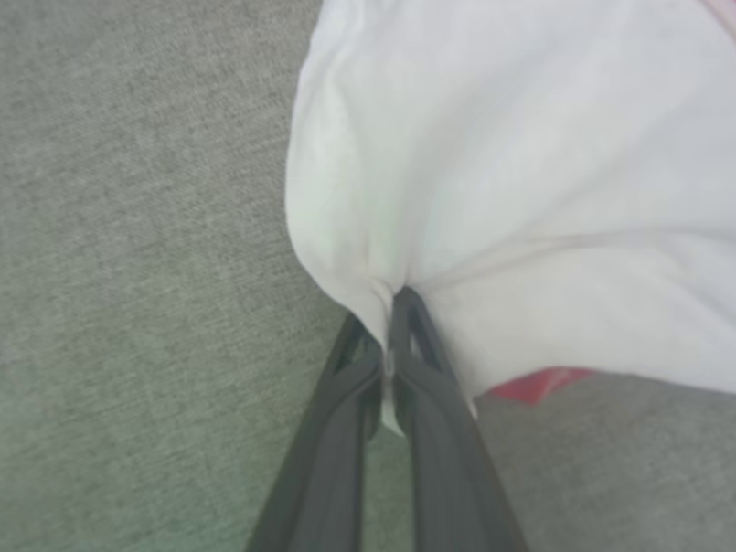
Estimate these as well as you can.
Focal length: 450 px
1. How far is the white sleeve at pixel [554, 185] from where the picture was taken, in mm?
approximately 101 mm
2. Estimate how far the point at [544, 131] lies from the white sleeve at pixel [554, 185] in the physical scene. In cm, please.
approximately 1.3 cm
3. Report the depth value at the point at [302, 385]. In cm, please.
approximately 10.1 cm
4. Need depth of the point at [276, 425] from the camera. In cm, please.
approximately 10.0 cm
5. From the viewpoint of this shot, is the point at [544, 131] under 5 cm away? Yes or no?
no
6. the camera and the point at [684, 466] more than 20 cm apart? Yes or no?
no
